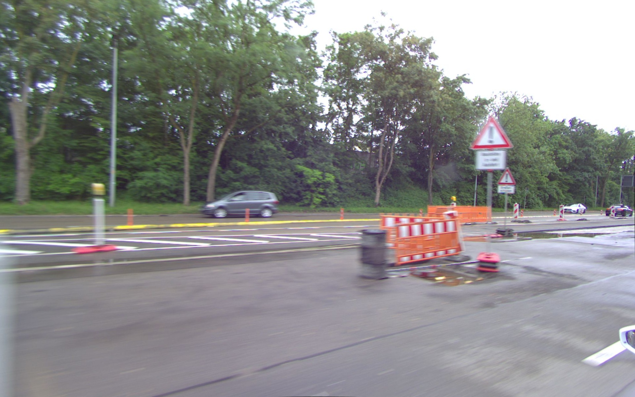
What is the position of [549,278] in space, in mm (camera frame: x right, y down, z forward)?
(4561, 1474, 6461)

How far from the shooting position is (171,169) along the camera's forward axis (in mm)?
22608

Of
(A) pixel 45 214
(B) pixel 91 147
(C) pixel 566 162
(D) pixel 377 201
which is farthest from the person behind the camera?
(C) pixel 566 162

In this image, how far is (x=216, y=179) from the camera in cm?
2627

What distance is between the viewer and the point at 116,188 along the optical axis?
884 inches

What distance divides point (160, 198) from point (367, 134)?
26144 millimetres

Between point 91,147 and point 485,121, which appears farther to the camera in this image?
point 91,147

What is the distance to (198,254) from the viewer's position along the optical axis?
7.75 metres

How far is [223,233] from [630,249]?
13520 millimetres

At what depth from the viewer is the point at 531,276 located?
6.65 m

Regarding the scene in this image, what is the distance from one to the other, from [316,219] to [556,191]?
176 ft

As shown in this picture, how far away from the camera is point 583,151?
57202mm

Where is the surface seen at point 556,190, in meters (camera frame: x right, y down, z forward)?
(39.38, -1.75, 54.20)

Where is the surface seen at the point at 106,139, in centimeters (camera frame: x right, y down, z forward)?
(-1459, -405, 2226)

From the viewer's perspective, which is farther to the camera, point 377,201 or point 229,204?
point 377,201

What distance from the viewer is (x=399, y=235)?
7.67 m

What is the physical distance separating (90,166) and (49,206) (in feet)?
11.6

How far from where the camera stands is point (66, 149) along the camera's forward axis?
932 inches

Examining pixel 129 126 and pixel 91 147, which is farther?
pixel 129 126

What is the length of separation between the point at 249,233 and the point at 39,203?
14635mm

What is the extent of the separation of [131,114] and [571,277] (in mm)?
26407

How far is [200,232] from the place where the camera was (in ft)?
37.2

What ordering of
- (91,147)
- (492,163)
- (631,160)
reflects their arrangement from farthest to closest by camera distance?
(631,160), (91,147), (492,163)
